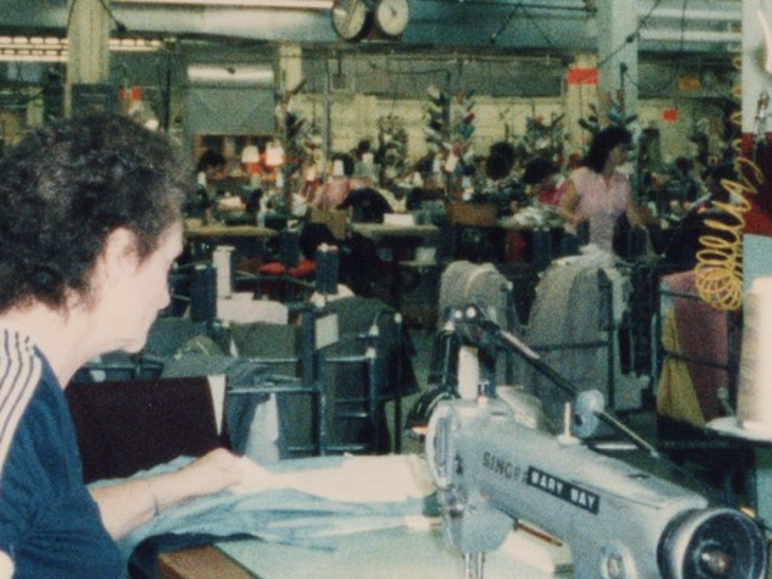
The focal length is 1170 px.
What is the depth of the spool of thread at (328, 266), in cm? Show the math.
Edge pixels: (327, 244), (327, 295)
True span: about 18.9 cm
Span in the image = 295 - 244 = 51 px
Distance = focal length * true span / span in the image = 1170 * 18.9 / 51 = 433.6 cm
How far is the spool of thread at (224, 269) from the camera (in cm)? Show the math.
Edge pixels: (223, 245), (222, 299)
True span: about 20.0 cm
Span in the image = sqrt((223 - 222)^2 + (299 - 245)^2) = 54 px
Distance = focal length * true span / span in the image = 1170 * 20.0 / 54 = 433.3 cm
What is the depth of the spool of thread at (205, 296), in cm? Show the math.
Edge pixels: (203, 262), (203, 323)
True span: about 19.3 cm
Span in the image = 323 - 262 = 61 px
Distance = focal length * true span / span in the image = 1170 * 19.3 / 61 = 370.2 cm
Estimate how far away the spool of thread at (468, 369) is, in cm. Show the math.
Edge pixels: (468, 346), (468, 401)
True span: about 8.2 cm
Span in the image = 401 - 346 = 55 px
Distance = focal length * true span / span in the image = 1170 * 8.2 / 55 = 174.4 cm
